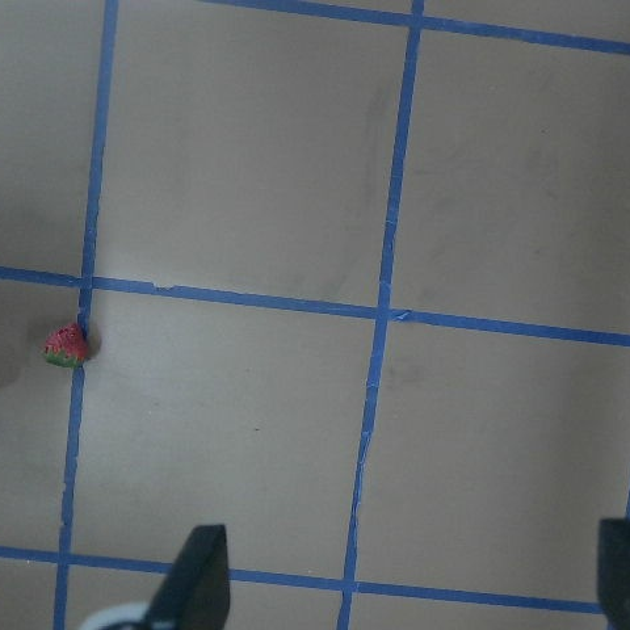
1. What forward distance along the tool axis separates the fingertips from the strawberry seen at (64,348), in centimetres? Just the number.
31.2
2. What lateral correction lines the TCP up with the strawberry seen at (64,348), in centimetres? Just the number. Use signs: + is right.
-24.7
